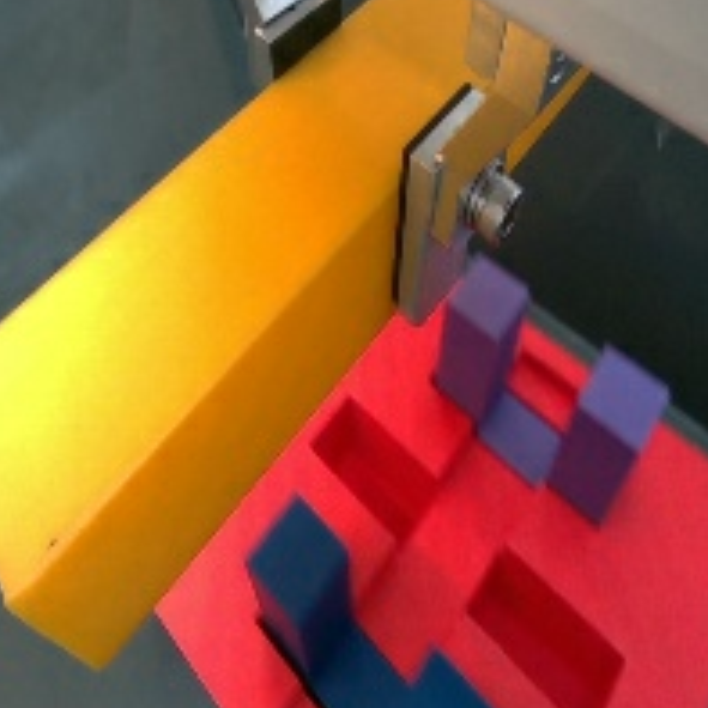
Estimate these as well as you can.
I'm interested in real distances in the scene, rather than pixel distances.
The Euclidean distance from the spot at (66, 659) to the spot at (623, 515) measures 30.3 cm.
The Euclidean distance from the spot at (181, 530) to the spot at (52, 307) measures 3.8 cm.
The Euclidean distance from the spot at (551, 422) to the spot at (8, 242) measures 40.0 cm.
